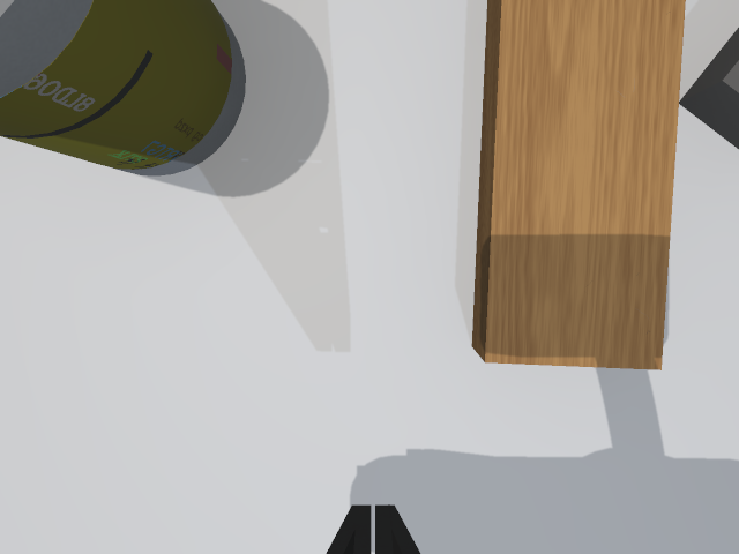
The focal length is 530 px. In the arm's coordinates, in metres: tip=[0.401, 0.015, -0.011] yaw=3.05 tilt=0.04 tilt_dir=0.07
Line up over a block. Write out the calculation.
Block: pixel (576, 181)
Going straight down, the gripper lands at: (378, 448)
Gap right in the image: about 0.054 m
Gap up in the image: about 0.085 m
Image right, in the arm's axes = (cos(yaw), sin(yaw)) = (cos(3.05), sin(3.05)) = (-0.996, 0.091)
Image up, in the arm's axes = (-sin(yaw), cos(yaw)) = (-0.091, -0.996)
Move = gap right * image right + gap up * image up = 0.054 * (-0.996, 0.091) + 0.085 * (-0.091, -0.996) = (-0.062, -0.080) m
New position = tip + move = (0.401, 0.015) + (-0.062, -0.080) = (0.339, -0.065) m
Length of the move = sqrt((-0.062)^2 + (-0.080)^2) = 0.101 m
Already lined up (within 0.02 m)? 0.101 >= 0.02, so no
